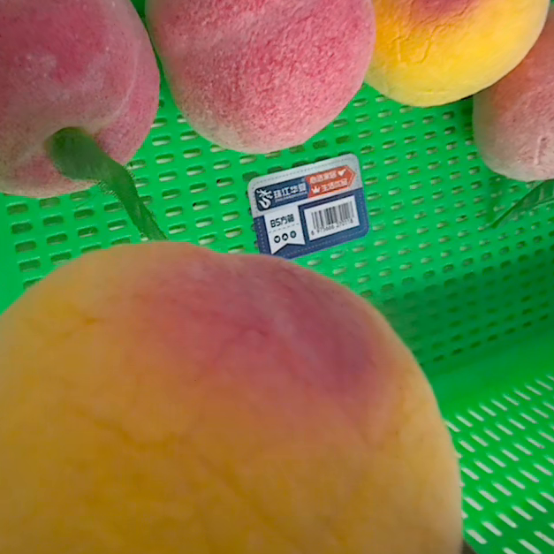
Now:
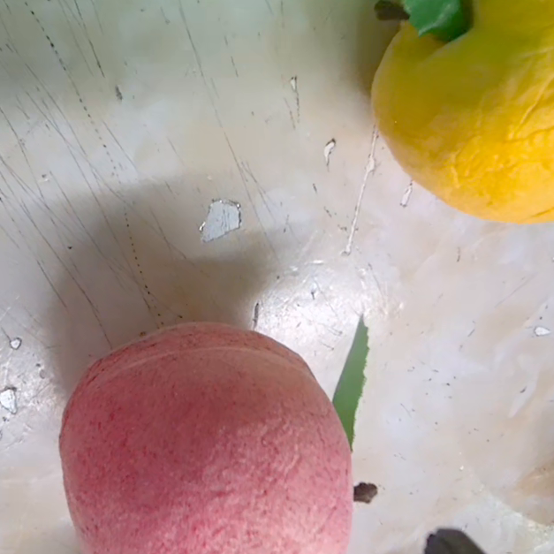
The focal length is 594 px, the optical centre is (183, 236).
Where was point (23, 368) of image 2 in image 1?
out of view
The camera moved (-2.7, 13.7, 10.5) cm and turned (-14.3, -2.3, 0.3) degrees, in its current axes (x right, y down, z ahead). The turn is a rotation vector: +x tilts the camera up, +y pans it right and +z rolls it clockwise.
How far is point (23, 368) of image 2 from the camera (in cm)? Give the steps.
In image 1: out of view, so can't triangulate
Depth by eye ≈ 17.3 cm
